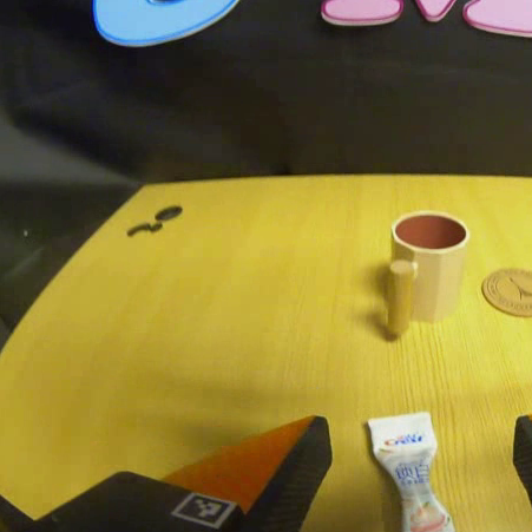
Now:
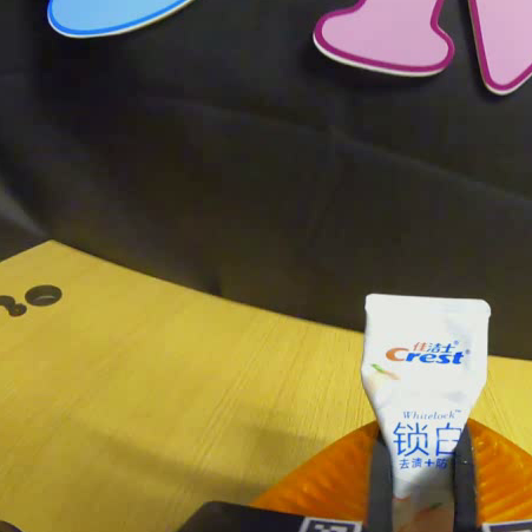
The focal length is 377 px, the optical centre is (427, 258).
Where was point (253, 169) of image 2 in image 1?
[303, 91]
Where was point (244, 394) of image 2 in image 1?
[334, 214]
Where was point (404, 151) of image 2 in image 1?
[389, 62]
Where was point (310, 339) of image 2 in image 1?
[358, 185]
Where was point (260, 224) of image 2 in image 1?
[315, 121]
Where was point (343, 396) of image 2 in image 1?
[391, 205]
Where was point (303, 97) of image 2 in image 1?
[323, 45]
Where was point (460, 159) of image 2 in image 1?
[423, 60]
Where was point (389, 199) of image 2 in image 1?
[388, 90]
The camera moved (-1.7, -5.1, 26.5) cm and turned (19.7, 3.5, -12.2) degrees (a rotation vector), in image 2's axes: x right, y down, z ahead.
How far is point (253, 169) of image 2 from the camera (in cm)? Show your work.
Same point in image 1: (303, 91)
Lens distortion: too large to triangulate
Depth by eye ≈ 32.0 cm
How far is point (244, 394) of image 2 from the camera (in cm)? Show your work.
Same point in image 1: (334, 214)
Lens distortion: too large to triangulate
Depth by eye ≈ 28.0 cm
